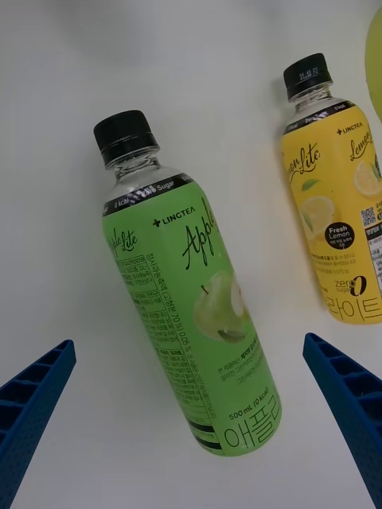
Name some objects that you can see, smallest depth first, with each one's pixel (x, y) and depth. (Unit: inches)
1. green bottle: [161, 232], 6.0 in
2. yellow bottle: [330, 161], 8.5 in

